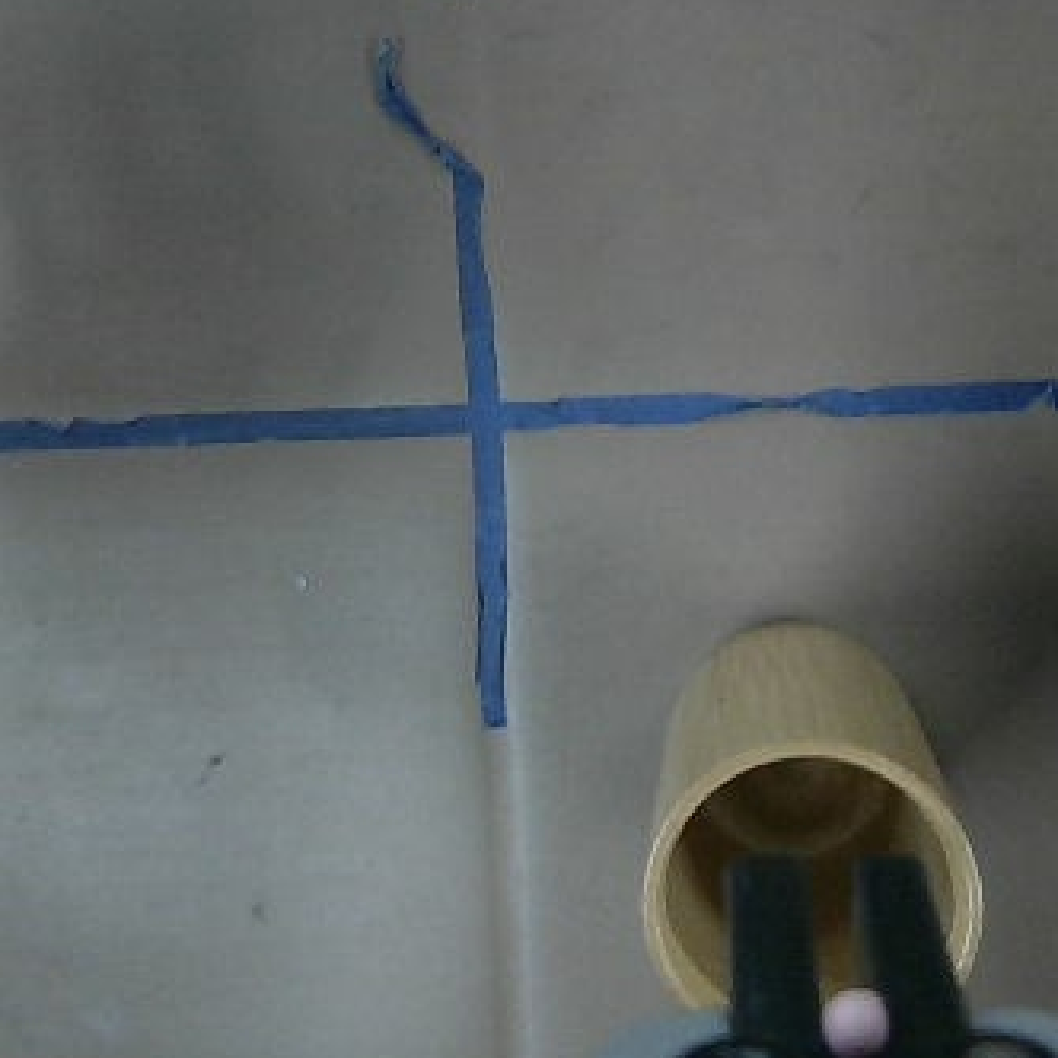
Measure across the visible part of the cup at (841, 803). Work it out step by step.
Actual span ≈ 6.9 cm
Edges: (655, 825), (943, 792)
Apparent span = √((943 - 655)² + (825 - 792)²) = 290 px
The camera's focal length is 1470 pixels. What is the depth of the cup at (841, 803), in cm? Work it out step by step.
Depth = focal length · actual span / apparent span = 1470 · 6.9 / 290 = 35.0 cm
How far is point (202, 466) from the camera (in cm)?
46.8
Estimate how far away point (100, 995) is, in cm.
48.6
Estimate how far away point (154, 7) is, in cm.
45.5
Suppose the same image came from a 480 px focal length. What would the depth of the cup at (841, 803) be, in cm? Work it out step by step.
Depth = focal length · actual span / apparent span = 480 · 6.9 / 290 = 11.4 cm
